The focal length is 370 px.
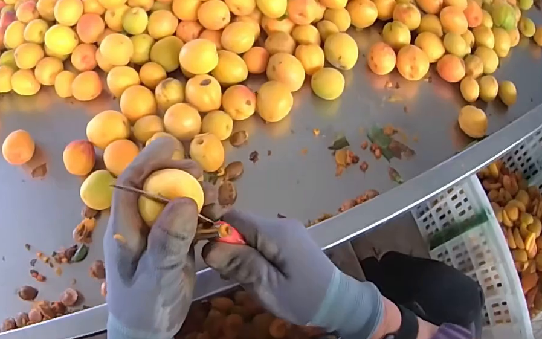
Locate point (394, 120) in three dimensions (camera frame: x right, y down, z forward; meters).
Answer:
(0.165, -0.064, 0.465)

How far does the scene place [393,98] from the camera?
48.0cm

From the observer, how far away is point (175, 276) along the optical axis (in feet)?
0.71

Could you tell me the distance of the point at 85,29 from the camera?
460mm

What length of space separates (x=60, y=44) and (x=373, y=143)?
0.45 m

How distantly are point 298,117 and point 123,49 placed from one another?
0.779 ft

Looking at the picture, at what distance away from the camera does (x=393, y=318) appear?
0.882 ft

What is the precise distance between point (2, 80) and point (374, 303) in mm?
571

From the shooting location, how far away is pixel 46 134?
0.46 m

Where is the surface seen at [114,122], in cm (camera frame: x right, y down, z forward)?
(-18.6, -5.8, 41.4)

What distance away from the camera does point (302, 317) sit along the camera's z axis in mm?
253

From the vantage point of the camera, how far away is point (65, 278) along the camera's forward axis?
367 mm

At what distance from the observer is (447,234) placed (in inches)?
28.66

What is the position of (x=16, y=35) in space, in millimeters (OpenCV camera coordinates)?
(-389, -230, 465)

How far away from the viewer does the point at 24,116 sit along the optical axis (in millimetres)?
484
